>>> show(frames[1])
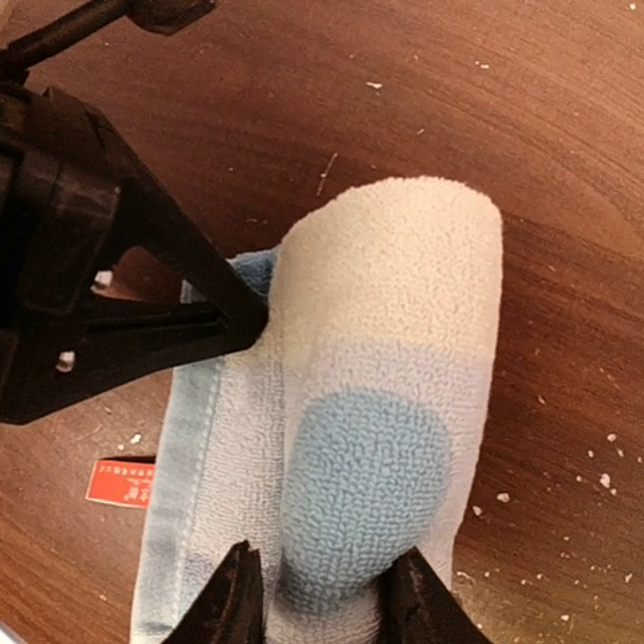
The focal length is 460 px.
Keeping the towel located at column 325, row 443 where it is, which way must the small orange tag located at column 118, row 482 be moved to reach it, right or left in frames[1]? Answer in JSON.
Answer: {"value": "right"}
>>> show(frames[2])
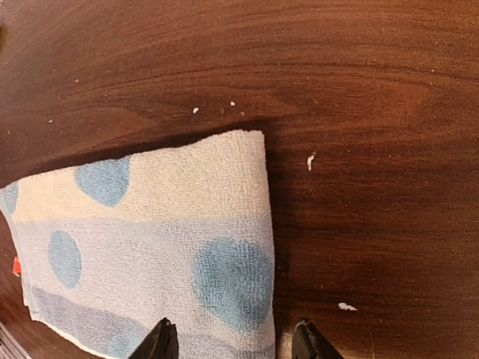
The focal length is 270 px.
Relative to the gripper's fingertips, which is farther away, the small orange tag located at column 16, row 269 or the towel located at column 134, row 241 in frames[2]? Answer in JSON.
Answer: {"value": "small orange tag"}
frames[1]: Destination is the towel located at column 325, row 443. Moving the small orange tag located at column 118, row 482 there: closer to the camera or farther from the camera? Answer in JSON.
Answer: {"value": "closer"}
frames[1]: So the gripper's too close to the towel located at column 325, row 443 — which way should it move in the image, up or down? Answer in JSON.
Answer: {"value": "down"}
